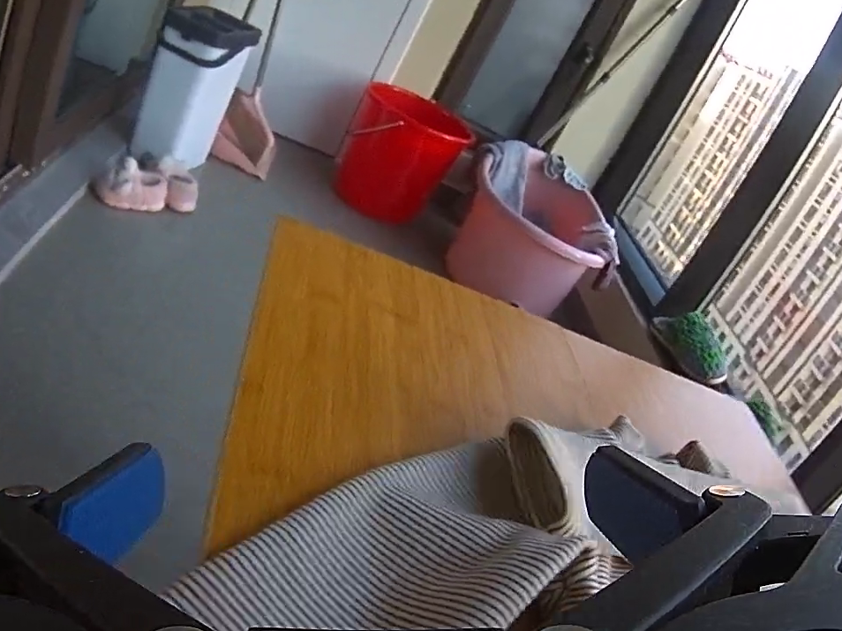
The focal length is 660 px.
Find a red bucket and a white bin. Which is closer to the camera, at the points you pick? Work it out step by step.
Red bucket: at (402, 148), depth ≈ 179.7 cm
White bin: at (200, 56), depth ≈ 141.8 cm
Depths: 141.8 < 179.7
Closer: white bin
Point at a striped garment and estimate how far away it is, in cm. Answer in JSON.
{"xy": [465, 535], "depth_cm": 28.9}
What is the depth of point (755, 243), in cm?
143.7
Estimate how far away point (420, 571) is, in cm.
26.5
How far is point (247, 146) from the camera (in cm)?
181.1
